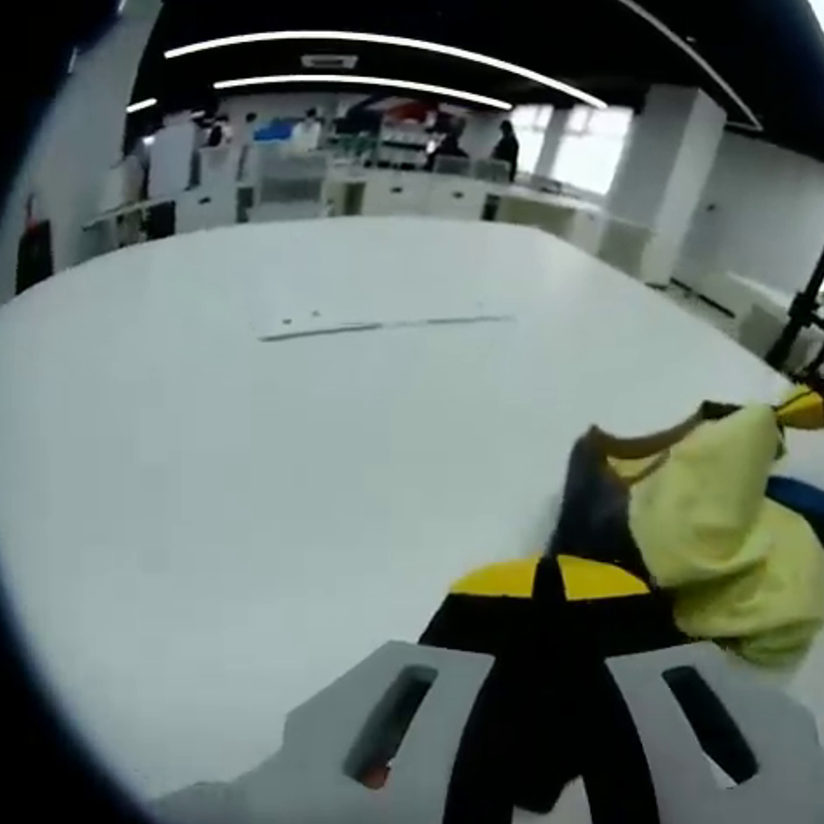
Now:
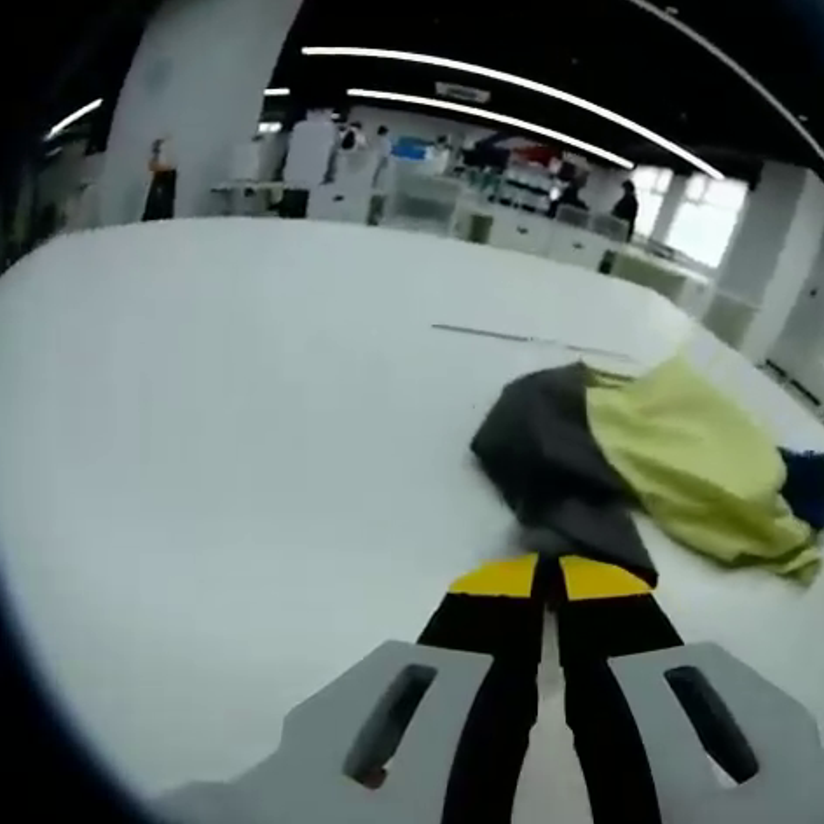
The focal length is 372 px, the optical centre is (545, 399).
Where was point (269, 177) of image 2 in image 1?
[135, 196]
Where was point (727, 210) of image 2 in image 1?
[612, 137]
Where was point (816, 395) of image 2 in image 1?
[727, 307]
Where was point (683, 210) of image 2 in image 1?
[566, 143]
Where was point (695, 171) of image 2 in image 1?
[577, 104]
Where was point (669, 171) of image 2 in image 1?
[549, 107]
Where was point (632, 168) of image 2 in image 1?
[511, 108]
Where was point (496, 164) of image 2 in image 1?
[370, 129]
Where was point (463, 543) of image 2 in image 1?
[309, 670]
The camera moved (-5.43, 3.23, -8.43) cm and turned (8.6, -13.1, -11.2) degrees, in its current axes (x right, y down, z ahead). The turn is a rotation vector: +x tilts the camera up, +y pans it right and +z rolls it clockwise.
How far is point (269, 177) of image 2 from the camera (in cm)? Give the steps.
Match in image 1: (135, 196)
Lens distortion: too large to triangulate
Depth ≈ 148.1 cm
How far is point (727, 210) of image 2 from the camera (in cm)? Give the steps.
Match in image 1: (612, 137)
Lens distortion: too large to triangulate
Depth ≈ 452.8 cm
